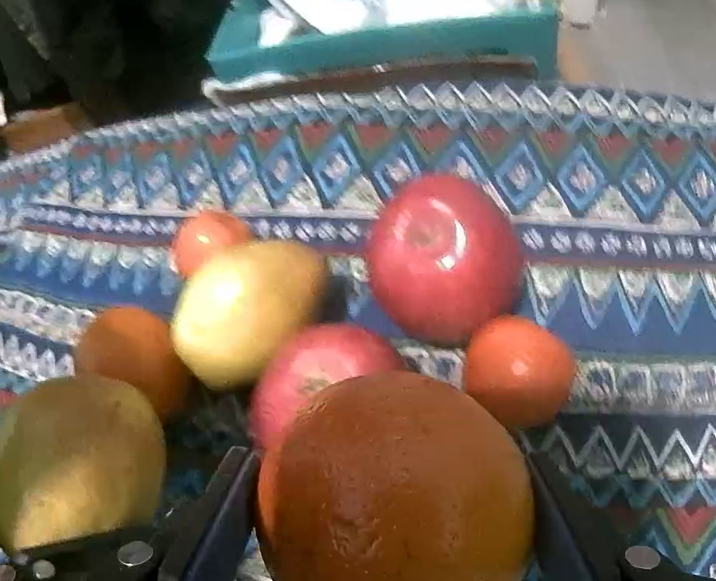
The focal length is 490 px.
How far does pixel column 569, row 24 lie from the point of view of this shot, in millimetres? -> 936 mm
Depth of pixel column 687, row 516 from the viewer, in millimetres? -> 156 mm
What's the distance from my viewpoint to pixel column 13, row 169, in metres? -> 0.424 m
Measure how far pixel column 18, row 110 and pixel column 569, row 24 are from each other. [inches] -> 51.5 in
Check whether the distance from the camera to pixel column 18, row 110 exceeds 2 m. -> No
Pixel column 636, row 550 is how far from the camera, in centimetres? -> 6.6 cm
